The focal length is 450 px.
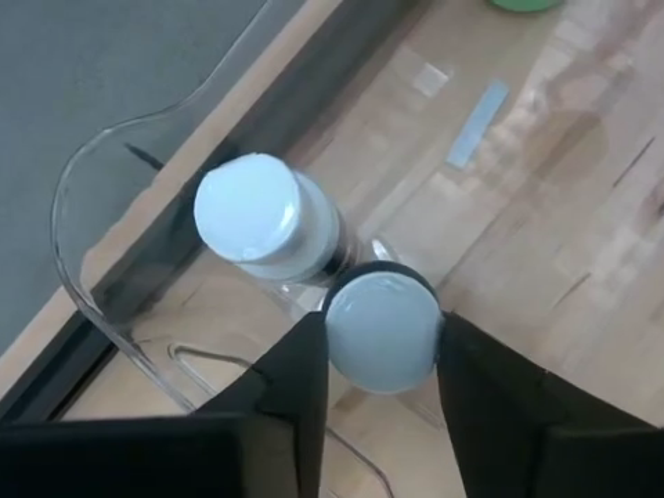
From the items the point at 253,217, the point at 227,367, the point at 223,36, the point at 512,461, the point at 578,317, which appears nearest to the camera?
the point at 512,461

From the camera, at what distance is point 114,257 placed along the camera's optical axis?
0.708 feet

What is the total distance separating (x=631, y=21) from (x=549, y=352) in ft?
0.507

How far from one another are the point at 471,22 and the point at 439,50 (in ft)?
0.066

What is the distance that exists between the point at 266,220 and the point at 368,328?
0.034 m

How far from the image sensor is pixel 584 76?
19.7 cm

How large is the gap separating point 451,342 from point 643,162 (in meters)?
0.160

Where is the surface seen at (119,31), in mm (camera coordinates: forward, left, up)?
(1197, 554, 570)

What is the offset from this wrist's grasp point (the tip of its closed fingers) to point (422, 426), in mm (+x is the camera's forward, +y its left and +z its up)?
(83, -24, -57)

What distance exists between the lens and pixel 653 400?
0.177m

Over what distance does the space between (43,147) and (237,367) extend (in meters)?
1.249

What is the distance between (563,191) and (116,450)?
202mm

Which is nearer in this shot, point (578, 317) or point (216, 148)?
point (578, 317)

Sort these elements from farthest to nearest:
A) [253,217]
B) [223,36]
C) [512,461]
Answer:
[223,36], [253,217], [512,461]

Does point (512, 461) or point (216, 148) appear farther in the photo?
point (216, 148)

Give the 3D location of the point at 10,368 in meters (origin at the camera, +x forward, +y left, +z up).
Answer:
(0.223, 0.156, -0.058)

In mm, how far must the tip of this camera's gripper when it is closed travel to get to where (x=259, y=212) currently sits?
43

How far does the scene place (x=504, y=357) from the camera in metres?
0.079

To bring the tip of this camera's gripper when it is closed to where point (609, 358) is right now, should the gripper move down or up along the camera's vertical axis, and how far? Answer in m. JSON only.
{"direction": "down", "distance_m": 0.026}

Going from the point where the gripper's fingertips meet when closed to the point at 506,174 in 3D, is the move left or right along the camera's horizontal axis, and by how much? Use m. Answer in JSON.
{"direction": "right", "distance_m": 0.063}

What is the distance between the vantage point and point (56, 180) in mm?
1174

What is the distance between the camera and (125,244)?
216 mm

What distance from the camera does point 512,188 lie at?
0.197m

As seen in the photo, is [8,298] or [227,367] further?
[8,298]

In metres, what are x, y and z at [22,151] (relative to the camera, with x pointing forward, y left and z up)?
(1.201, 0.804, 0.254)

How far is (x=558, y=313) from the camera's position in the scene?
18.7 centimetres

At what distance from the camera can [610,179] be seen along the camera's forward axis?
0.190 meters
